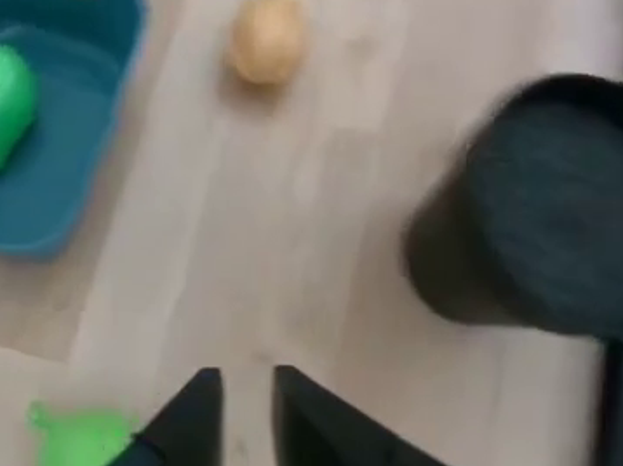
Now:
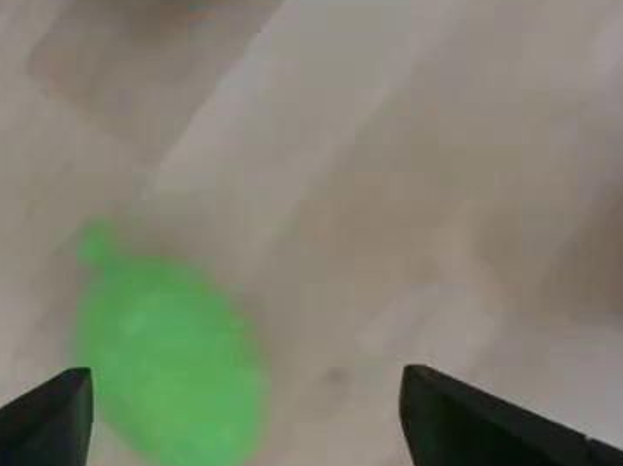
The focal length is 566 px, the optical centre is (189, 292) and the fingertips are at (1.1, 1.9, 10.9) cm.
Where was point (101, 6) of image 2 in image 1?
[8, 292]
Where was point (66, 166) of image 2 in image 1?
[15, 380]
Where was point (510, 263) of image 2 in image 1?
[315, 327]
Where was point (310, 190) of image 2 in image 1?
[164, 337]
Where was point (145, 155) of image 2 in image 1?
[57, 358]
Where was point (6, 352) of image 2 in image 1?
out of view
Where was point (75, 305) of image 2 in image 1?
[35, 454]
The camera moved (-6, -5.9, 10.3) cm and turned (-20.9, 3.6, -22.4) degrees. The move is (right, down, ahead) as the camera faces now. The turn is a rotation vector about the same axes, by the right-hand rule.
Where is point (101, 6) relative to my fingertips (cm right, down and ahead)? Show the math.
In image 1: (8, 292)
Lens distortion: small
Corrected for the turn = (8, 292) rotated by (20.9, -3.6, 22.4) degrees = (8, -9)
Shift in x = 8 − 101 = -93 px
Pixels from centre = 8 − 189 = -181 px
Depth = (focal length × move right − pixels from centre × move ahead) / shift = (566 × (-6) − (-181) × 10.3) / (-93) = (-3396 − (-1864.3)) / (-93) = -1531.7 / (-93) = 16.5 cm
Right of the camera = (x − centre x) × depth / focal length = (101 − 189) × 16.5 / 566 = -2.6 cm
Down from the camera = (y − centre y) × depth / focal length = (6 − 292) × 16.5 / 566 = -8.3 cm
Offset = (right, down, depth) − fingertips = (-2.6, -8.3, 16.5) − (1.1, 1.9, 10.9) = (-3.7, -10.2, 5.6) cm
Would the fingertips close on that exact spot? no
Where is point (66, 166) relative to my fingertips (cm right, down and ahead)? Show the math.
In image 1: (15, 380)
Lens distortion: small
Corrected for the turn = (15, 380) rotated by (20.9, -3.6, 22.4) degrees = (-11, 90)
Shift in x = -11 − 66 = -77 px
Pixels from centre = -11 − 189 = -200 px
Depth = (focal length × move right − pixels from centre × move ahead) / shift = (566 × (-6) − (-200) × 10.3) / (-77) = (-3396 − (-2060)) / (-77) = -1336 / (-77) = 17.4 cm
Right of the camera = (x − centre x) × depth / focal length = (66 − 189) × 17.4 / 566 = -3.8 cm
Down from the camera = (y − centre y) × depth / focal length = (166 − 292) × 17.4 / 566 = -3.9 cm
Offset = (right, down, depth) − fingertips = (-3.8, -3.9, 17.4) − (1.1, 1.9, 10.9) = (-4.9, -5.8, 6.5) cm
Would the fingertips close on that exact spot? no
